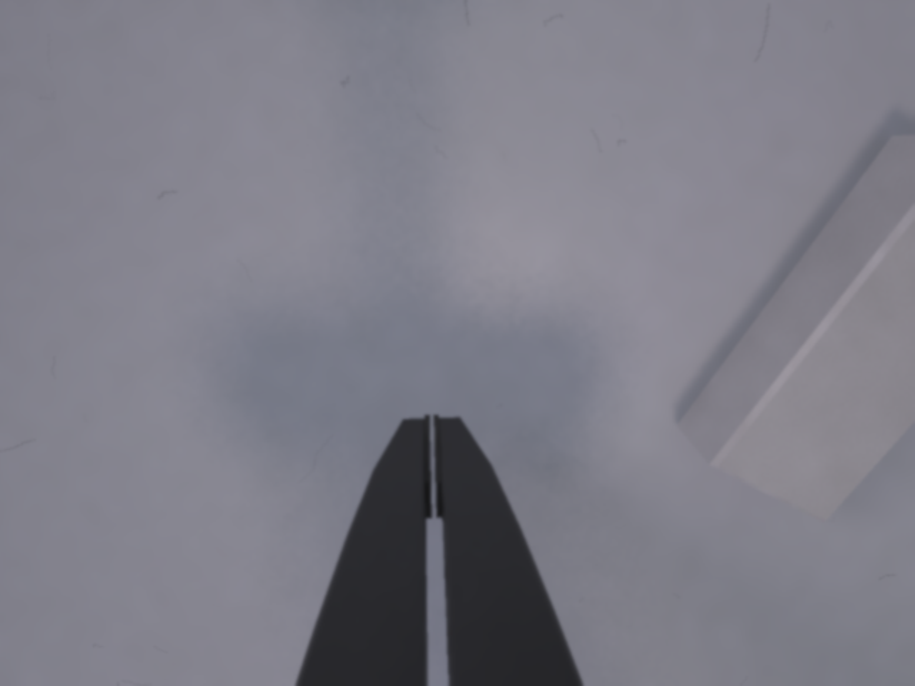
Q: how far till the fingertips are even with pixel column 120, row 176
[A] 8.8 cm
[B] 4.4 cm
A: B
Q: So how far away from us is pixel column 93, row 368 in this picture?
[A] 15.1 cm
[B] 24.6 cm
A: A
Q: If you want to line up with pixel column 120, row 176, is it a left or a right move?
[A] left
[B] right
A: A
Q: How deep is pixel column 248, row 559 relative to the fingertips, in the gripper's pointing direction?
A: 1.0 cm.
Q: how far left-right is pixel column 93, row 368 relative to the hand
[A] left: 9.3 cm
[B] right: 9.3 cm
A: A
